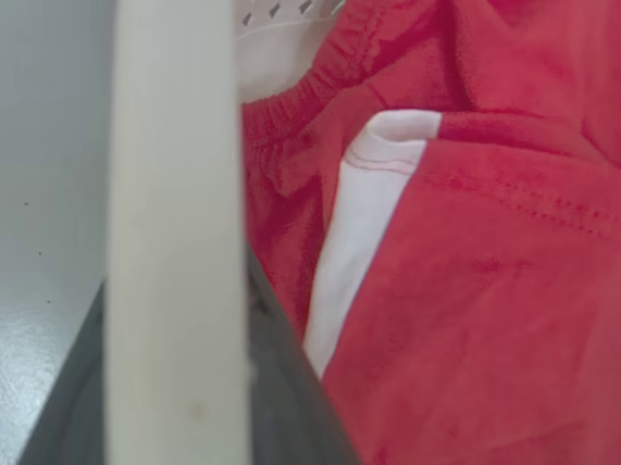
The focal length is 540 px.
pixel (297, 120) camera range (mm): 173
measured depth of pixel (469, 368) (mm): 162
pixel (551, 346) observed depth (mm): 164
